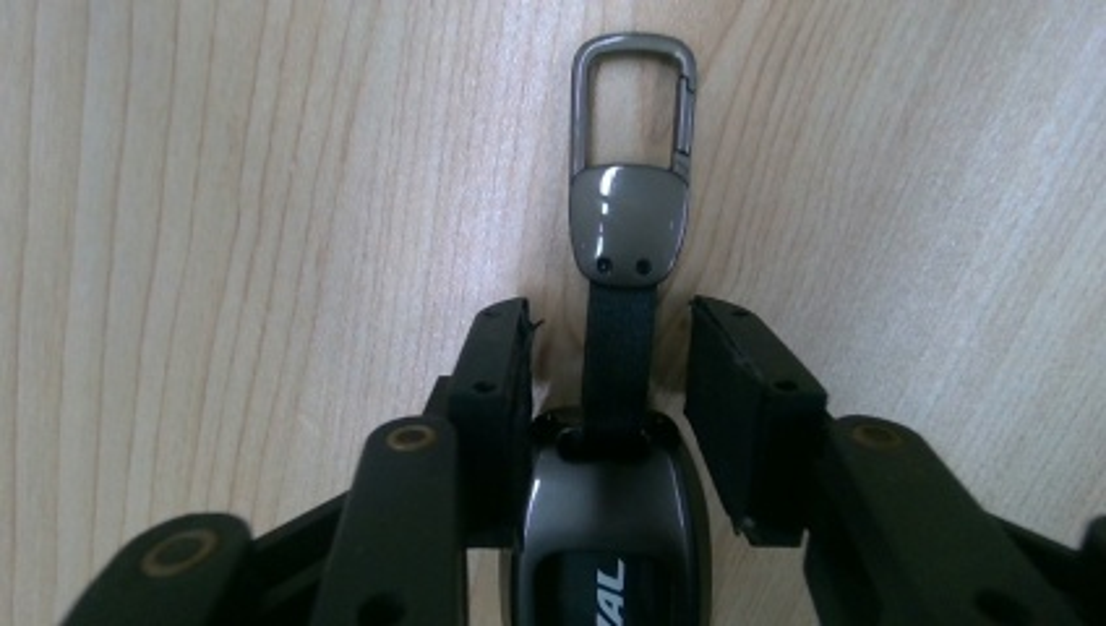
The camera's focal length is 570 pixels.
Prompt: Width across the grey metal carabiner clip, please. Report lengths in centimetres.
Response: 2.1 cm

